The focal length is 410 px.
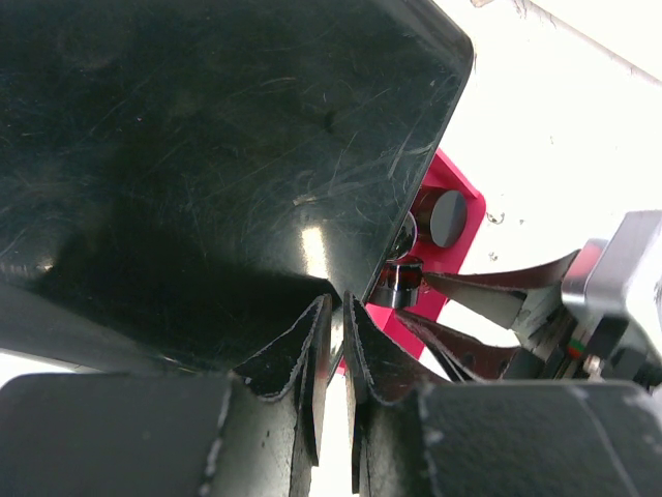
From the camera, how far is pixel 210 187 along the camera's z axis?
13.8 centimetres

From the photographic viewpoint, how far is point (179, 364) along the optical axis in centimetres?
14.1

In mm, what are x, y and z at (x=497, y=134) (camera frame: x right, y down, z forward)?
(168, -122, 423)

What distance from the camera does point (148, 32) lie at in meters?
0.12

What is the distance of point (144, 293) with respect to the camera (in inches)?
5.23

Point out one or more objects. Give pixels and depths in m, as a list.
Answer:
- black box (207,155): 0.136 m

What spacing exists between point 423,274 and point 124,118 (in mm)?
215

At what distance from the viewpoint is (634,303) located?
12.6 cm

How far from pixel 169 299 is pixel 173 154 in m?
0.05

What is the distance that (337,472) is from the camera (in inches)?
15.75

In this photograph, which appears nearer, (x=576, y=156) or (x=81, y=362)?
(x=81, y=362)

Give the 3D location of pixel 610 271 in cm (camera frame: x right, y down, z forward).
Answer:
(9.1, 0.7, 13.4)

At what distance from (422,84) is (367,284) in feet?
0.29

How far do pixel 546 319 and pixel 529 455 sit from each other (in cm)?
21.0

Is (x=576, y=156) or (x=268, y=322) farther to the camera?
(x=576, y=156)

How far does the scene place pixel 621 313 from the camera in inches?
5.10

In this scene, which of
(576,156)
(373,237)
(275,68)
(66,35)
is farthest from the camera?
(576,156)

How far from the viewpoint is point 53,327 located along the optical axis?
0.402 ft
